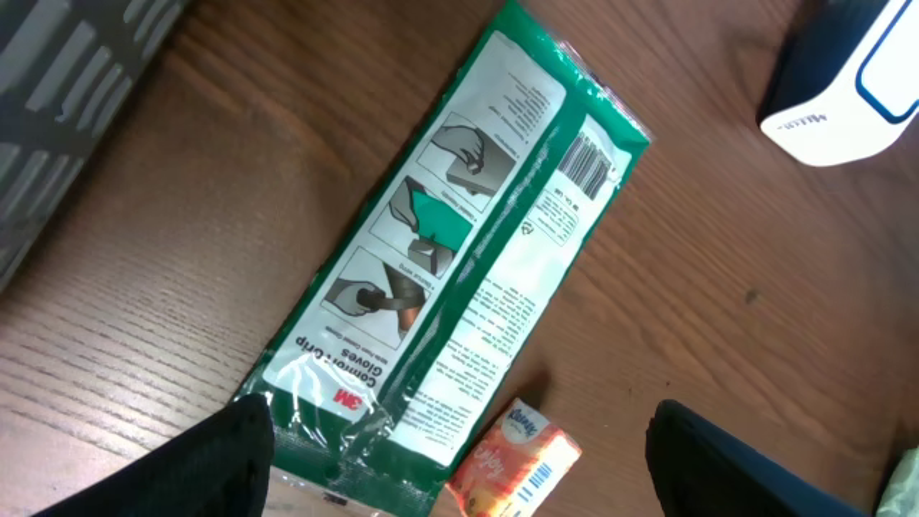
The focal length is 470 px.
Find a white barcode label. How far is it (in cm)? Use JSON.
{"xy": [585, 165], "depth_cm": 30.7}
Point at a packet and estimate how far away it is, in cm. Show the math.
Pixel: (388, 358)
Edges: (313, 481), (583, 68)
Size in the image = sqrt((583 - 313)**2 + (481 - 68)**2) = 493 px
Actual size ~ 30.2 cm
Distance from the camera = focal length * actual size / size in the image = 470 * 30.2 / 493 = 28.8 cm
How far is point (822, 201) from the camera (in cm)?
42.4
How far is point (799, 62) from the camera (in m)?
0.373
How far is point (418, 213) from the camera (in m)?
0.266
